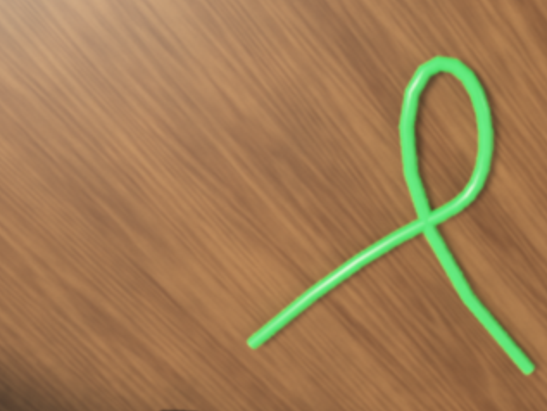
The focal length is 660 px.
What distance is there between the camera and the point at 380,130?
27.7 cm

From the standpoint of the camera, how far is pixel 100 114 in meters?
0.304

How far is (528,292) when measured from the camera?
28.1cm

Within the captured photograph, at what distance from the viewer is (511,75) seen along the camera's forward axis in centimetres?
25.7

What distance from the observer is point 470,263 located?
284 millimetres

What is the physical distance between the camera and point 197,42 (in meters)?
0.285
